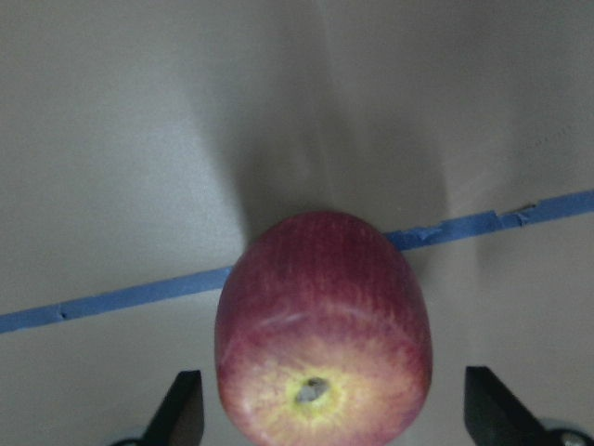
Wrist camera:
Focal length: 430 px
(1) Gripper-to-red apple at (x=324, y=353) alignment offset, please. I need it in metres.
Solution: Left by 0.005m / up by 0.026m
